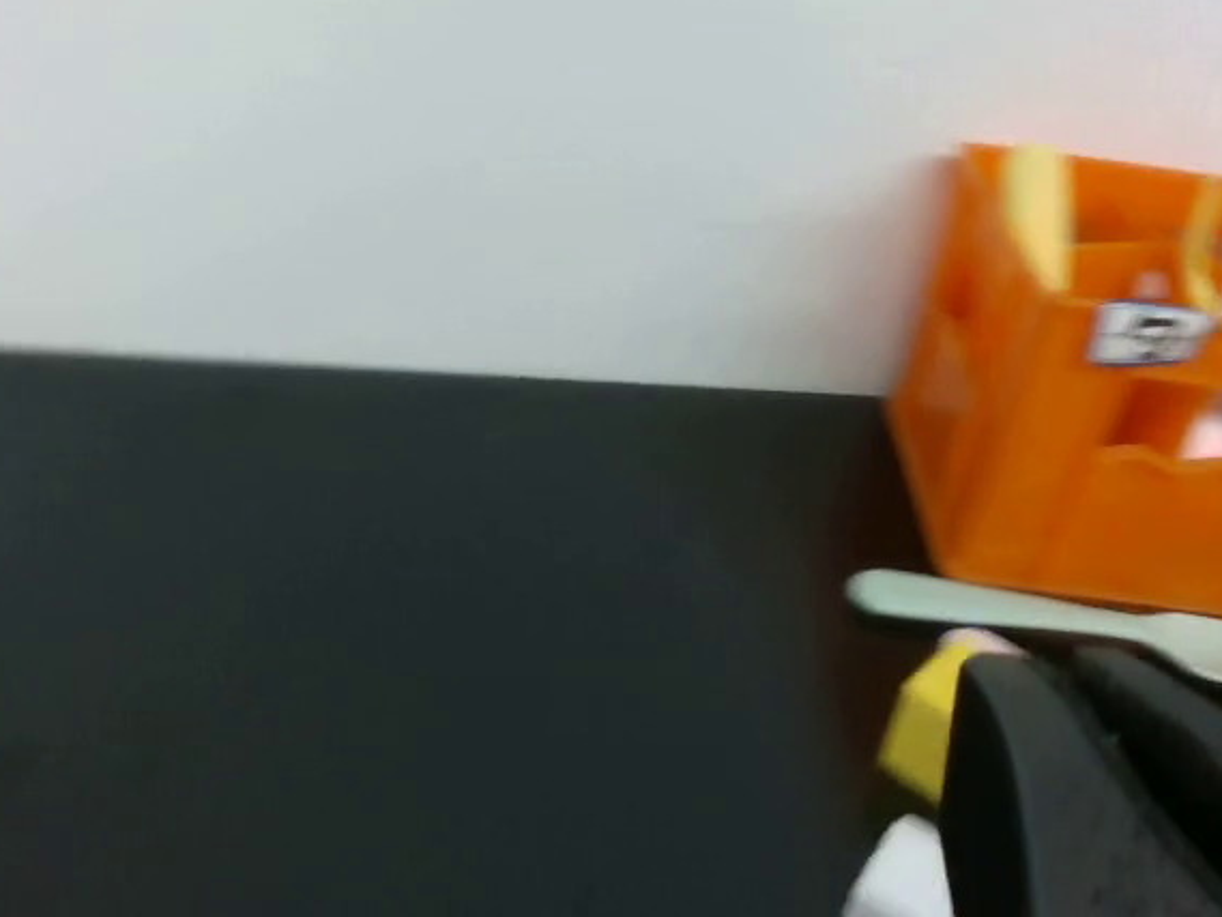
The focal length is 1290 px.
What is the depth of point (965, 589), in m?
0.482
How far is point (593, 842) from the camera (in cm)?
37.8
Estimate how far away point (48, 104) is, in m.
0.508
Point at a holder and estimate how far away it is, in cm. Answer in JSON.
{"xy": [1027, 443], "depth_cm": 45.3}
